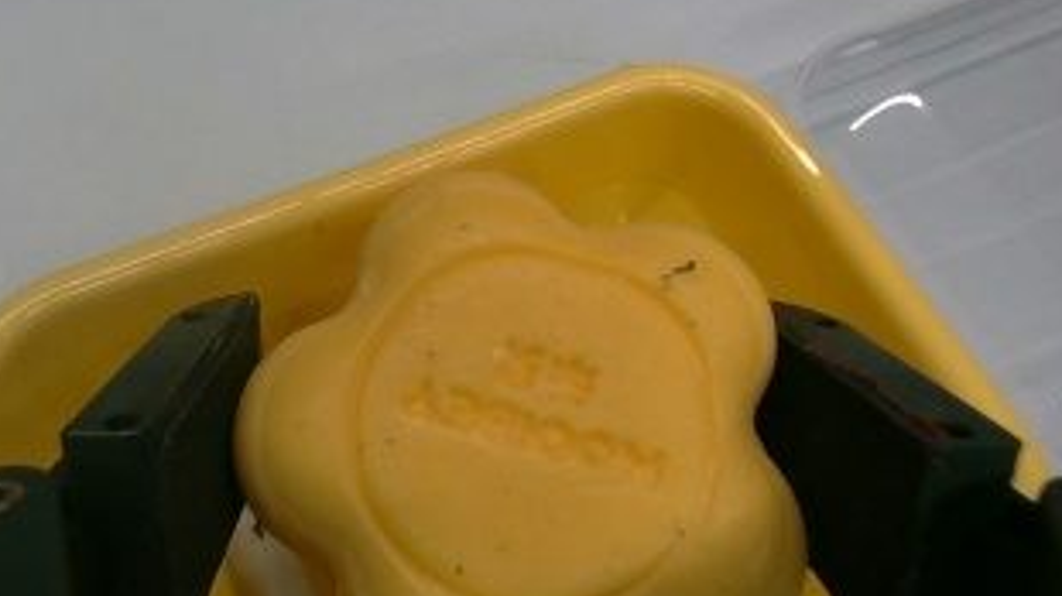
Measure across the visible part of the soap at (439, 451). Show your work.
Actual size ≈ 5.3 cm
Edges: (243, 481), (755, 405)
Size in the image = √((755 − 243)² + (481 − 405)²) = 518 px
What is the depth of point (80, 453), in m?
0.07
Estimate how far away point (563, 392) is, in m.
0.07
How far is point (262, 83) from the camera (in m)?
0.16
